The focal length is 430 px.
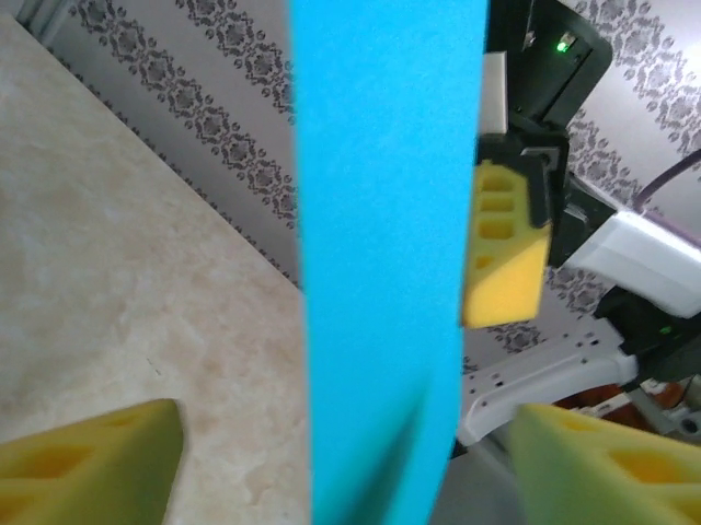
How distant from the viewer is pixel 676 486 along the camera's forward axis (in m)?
0.061

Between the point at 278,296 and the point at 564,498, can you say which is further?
the point at 278,296

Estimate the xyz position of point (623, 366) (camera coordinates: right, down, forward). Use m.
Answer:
(0.266, 0.096, 0.405)

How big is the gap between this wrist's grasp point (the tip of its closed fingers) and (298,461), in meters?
0.432

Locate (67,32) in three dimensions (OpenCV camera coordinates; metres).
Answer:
(-0.446, -0.378, 0.688)

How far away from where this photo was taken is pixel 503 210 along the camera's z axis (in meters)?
0.150

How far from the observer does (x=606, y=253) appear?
318 mm

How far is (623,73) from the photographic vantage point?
590 millimetres

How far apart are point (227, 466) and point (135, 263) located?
24.6 cm

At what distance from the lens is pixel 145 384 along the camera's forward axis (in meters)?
0.398

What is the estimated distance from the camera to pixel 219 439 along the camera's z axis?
42.1 cm

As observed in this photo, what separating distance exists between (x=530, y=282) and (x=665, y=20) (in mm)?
648

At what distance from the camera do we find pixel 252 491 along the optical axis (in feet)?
1.346

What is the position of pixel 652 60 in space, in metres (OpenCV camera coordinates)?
(0.421, -0.280, 0.580)

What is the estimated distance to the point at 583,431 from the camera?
0.252 ft

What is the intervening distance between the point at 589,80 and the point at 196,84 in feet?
2.034

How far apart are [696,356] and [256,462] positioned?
16.92 inches

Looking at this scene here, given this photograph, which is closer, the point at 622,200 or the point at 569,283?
the point at 622,200

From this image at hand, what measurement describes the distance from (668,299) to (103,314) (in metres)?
0.511

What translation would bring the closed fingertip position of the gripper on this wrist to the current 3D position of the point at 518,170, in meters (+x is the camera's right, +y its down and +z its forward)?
(0.064, -0.070, 0.064)

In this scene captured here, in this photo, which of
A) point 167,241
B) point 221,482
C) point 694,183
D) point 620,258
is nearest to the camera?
point 620,258

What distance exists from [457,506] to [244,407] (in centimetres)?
38.8

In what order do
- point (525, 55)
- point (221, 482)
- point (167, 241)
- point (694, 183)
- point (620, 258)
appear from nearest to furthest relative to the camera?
point (525, 55) < point (620, 258) < point (221, 482) < point (167, 241) < point (694, 183)

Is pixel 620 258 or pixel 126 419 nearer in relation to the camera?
pixel 126 419

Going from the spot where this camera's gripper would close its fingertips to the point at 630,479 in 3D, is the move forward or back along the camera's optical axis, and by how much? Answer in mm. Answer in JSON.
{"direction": "back", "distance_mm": 32}

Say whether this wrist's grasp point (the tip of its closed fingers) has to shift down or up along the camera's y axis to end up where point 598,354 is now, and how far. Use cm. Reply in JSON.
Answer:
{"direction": "down", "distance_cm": 5.2}

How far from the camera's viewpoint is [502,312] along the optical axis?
0.136 meters
